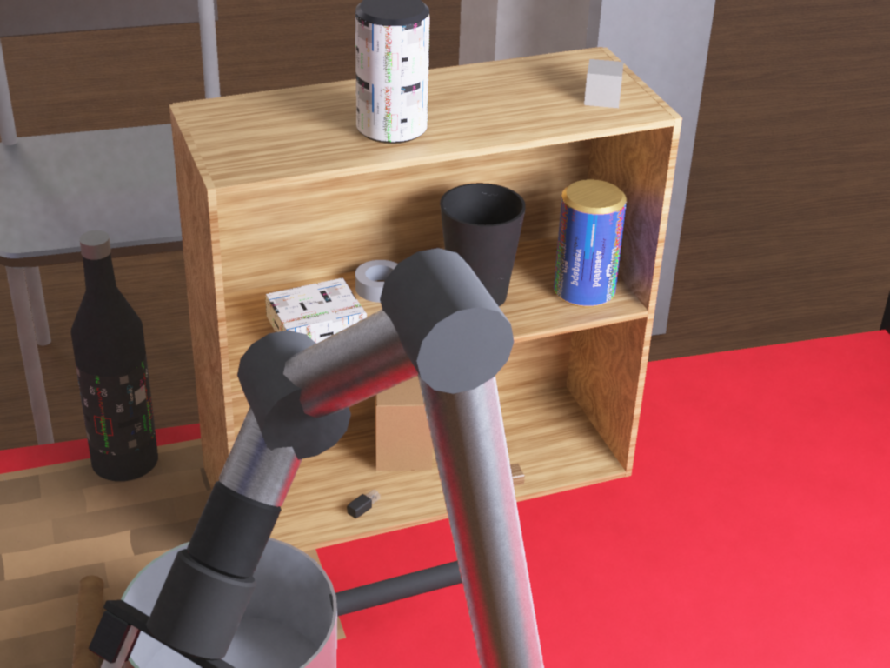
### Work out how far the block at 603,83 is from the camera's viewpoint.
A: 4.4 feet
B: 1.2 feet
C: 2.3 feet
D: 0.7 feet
A

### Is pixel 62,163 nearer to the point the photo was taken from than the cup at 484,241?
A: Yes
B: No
B

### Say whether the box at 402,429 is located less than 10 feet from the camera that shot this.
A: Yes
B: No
A

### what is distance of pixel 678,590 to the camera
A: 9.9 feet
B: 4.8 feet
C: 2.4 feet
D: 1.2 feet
B

